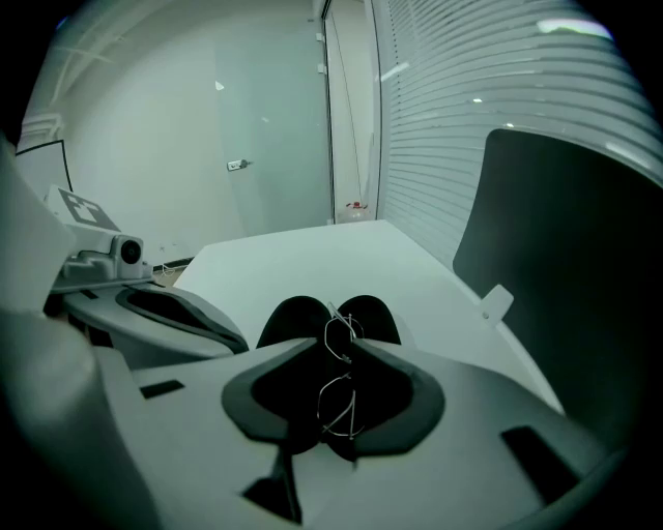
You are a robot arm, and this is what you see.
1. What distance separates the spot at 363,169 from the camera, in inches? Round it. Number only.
54
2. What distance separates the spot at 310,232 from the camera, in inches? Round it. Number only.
17
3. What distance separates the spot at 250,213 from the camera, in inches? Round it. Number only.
50
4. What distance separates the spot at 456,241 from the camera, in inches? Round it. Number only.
9
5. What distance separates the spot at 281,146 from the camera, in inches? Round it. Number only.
40
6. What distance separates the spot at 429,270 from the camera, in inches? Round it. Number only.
10
